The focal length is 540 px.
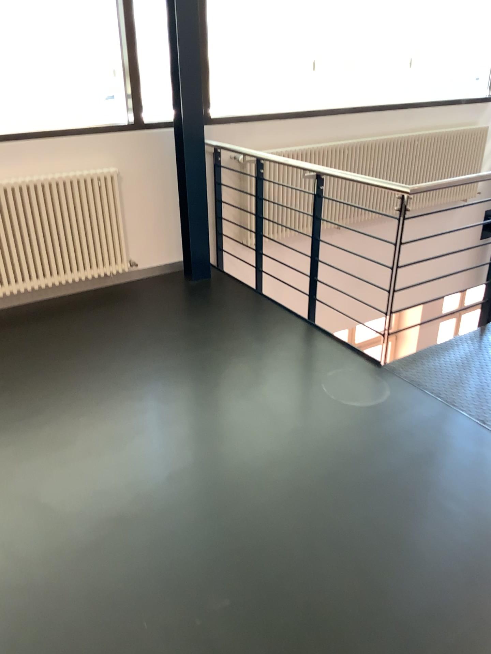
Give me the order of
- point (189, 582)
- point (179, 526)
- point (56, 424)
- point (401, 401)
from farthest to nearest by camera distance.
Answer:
point (401, 401), point (56, 424), point (179, 526), point (189, 582)

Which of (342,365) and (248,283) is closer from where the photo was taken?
(342,365)

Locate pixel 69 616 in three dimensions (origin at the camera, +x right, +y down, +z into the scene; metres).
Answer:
(-0.54, 0.91, 1.67)

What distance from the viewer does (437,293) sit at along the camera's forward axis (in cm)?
323

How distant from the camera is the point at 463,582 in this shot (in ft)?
5.81

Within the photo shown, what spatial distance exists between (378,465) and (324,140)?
10.7 ft

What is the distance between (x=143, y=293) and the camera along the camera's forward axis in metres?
3.91

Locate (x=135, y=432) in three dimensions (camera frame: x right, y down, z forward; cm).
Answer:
(-50, 51, 249)

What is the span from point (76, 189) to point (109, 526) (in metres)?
2.43

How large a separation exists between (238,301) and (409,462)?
1.84 m

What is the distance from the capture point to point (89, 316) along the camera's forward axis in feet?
11.7

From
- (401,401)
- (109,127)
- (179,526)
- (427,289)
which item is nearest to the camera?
(179,526)

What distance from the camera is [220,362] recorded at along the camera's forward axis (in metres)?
3.04

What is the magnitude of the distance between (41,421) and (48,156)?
1.86 metres

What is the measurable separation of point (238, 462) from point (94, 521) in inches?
24.3

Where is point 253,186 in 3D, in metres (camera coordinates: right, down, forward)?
(0.06, -0.93, 3.78)

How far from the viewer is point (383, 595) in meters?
1.73

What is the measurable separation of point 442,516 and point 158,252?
2.94m

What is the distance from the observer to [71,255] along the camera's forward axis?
3.80 m

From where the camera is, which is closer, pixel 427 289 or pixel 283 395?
pixel 283 395

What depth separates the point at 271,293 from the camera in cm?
399

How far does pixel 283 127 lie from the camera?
4617 millimetres
